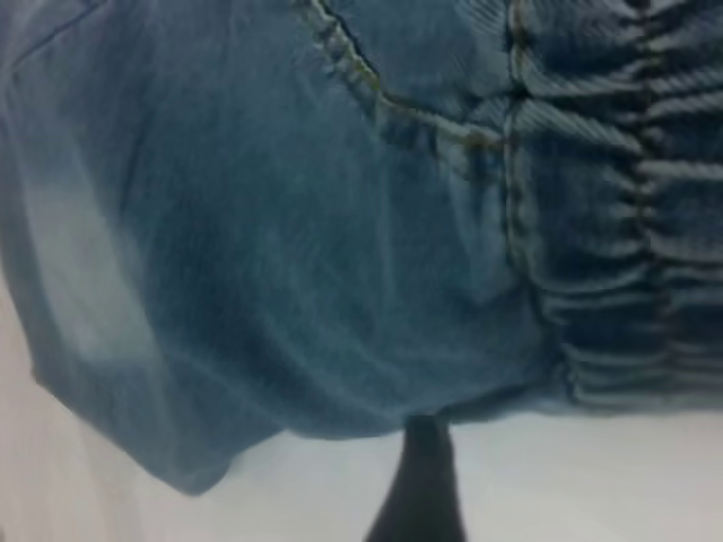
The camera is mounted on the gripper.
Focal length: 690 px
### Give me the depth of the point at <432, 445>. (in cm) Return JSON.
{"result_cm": 10.9}

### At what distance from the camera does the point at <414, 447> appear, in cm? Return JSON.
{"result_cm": 11.0}

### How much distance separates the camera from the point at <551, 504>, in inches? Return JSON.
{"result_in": 9.4}

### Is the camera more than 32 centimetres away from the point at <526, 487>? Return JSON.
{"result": false}

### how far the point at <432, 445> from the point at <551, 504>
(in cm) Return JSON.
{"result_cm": 14.9}

